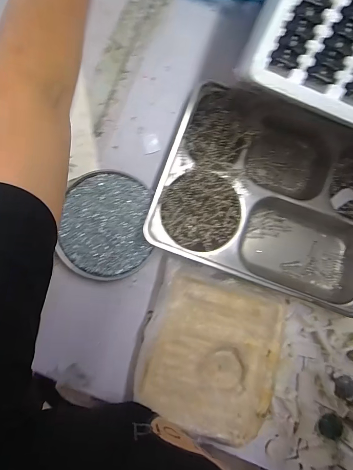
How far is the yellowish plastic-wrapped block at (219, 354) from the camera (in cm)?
35.7
